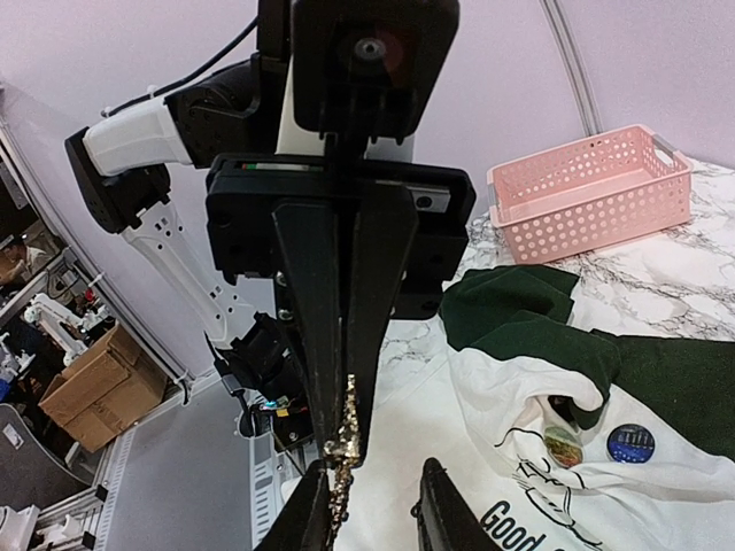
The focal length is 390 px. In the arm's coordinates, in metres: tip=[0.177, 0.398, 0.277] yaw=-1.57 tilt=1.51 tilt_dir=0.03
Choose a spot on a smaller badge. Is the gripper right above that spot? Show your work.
Smaller badge: at (632, 444)
Where the gripper would land: (373, 475)
Offset right in the image ≈ 0.120 m
Offset up in the image ≈ 0.096 m
Image right, in the arm's axes = (cos(yaw), sin(yaw)) = (cos(-1.57), sin(-1.57)) = (0.001, -1.000)
Image up, in the arm's axes = (-sin(yaw), cos(yaw)) = (1.000, 0.001)
Move = offset right · image right + offset up · image up = 0.120 · (0.001, -1.000) + 0.096 · (1.000, 0.001) = (0.096, -0.120) m
New position = tip + move = (0.177, 0.398) + (0.096, -0.120) = (0.273, 0.278) m
Length of the move = √(0.096² + (-0.120)²) = 0.154 m
Lined up (within 0.02 m)? 0.154 ≥ 0.02, so no
